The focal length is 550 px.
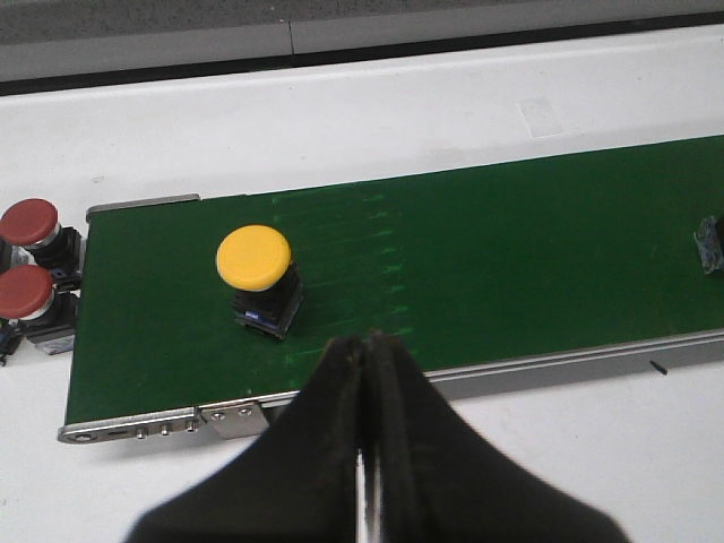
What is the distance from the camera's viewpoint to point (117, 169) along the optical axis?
1.620 ft

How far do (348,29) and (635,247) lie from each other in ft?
1.081

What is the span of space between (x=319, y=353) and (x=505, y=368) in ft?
0.368

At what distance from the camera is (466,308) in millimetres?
349

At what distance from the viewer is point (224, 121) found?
1.713 ft

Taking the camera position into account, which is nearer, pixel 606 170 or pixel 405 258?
pixel 405 258

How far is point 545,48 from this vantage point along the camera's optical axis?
1.870ft

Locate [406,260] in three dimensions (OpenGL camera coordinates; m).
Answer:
(0.029, -0.010, -0.367)

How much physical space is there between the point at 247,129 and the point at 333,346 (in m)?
0.439

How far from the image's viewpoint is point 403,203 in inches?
15.38

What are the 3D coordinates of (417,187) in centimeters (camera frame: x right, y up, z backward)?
(4.0, 4.2, -39.8)

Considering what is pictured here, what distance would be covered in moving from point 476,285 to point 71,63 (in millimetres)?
438

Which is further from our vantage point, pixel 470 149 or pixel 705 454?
pixel 470 149

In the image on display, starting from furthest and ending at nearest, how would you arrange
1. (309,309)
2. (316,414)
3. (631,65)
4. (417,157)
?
1. (631,65)
2. (417,157)
3. (309,309)
4. (316,414)

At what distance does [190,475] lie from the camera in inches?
14.39

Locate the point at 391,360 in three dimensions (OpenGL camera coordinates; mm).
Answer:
(5, -21, -103)

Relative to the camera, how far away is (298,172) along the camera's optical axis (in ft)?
1.613

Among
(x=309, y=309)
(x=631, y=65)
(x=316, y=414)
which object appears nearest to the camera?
(x=316, y=414)

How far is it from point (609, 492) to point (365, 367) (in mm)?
325

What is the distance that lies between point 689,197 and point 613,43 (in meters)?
0.254

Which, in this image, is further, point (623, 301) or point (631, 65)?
point (631, 65)

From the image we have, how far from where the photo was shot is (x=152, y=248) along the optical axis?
1.223 ft

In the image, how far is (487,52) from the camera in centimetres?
56.8
